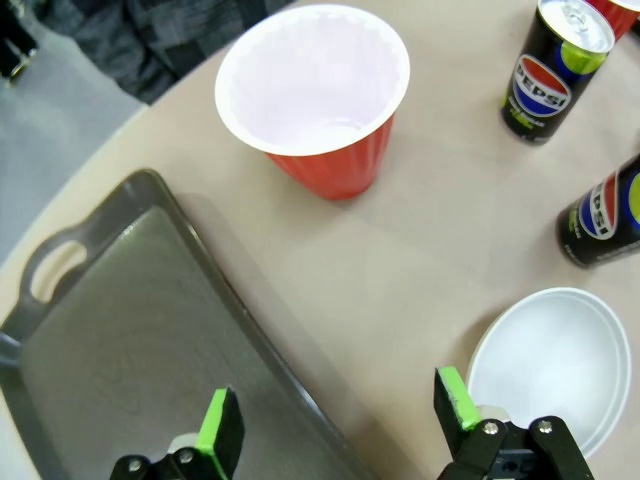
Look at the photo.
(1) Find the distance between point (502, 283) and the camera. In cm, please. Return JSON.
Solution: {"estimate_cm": 24.1}
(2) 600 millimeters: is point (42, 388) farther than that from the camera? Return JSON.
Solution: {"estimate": false}
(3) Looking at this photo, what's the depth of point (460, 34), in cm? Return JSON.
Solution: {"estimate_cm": 29.2}
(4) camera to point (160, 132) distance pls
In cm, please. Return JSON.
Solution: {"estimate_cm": 28.4}
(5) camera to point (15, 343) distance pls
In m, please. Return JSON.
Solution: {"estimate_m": 0.248}
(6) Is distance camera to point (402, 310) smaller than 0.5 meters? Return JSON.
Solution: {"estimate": true}
